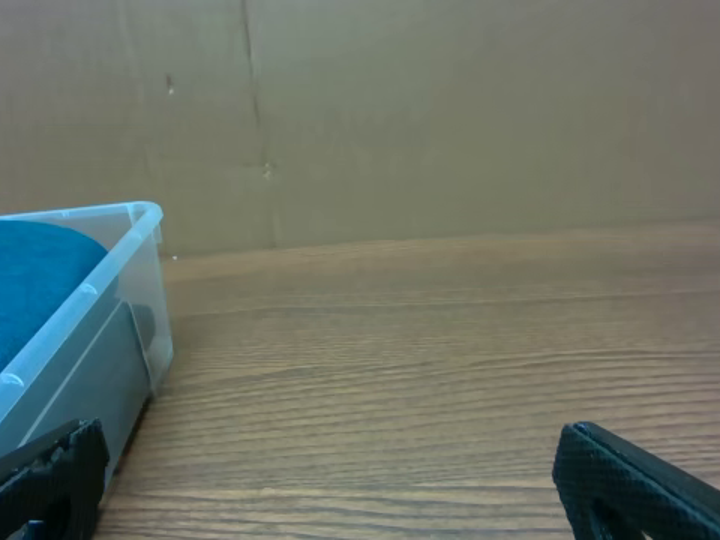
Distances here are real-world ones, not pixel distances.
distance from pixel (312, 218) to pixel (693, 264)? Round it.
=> 43cm
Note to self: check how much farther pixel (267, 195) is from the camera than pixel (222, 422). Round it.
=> 26cm
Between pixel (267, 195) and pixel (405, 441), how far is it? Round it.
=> 39cm
